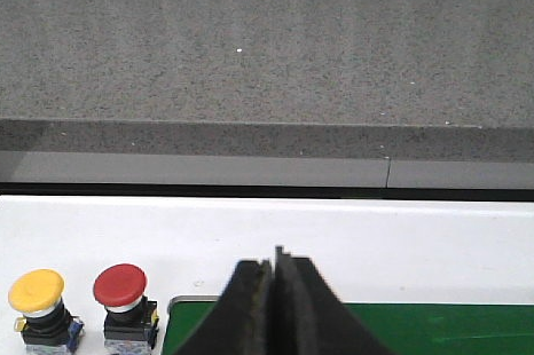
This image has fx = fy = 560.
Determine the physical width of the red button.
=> It measures about 3.7 centimetres.
